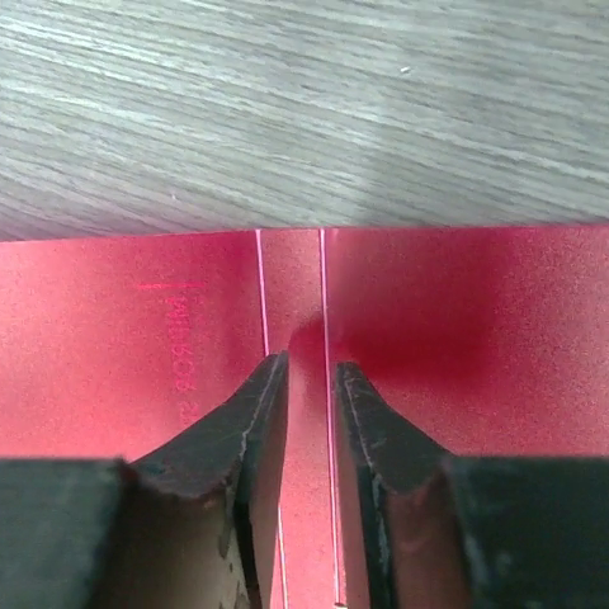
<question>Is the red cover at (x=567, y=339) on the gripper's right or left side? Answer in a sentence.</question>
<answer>Measured against the claw, the red cover at (x=567, y=339) lies right.</answer>
